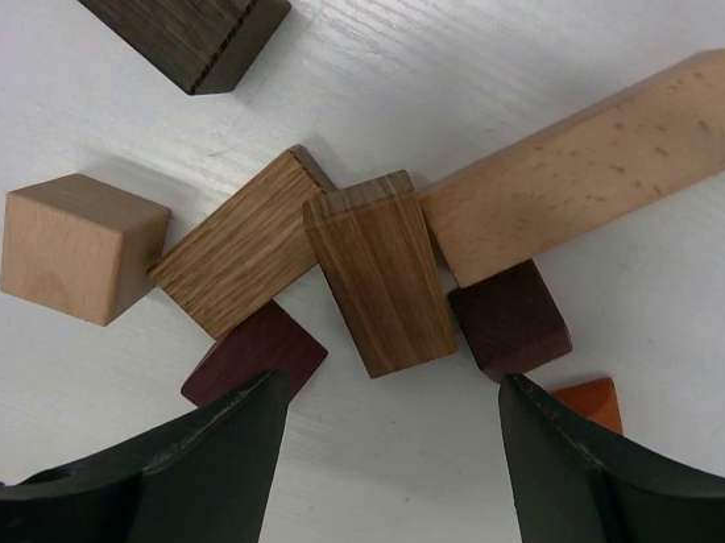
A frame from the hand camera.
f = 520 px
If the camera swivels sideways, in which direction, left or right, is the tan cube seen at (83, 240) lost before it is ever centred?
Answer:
right
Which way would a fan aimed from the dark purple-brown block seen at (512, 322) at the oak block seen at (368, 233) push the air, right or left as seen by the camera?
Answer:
left
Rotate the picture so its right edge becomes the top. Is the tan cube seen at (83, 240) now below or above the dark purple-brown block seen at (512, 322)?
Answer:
below
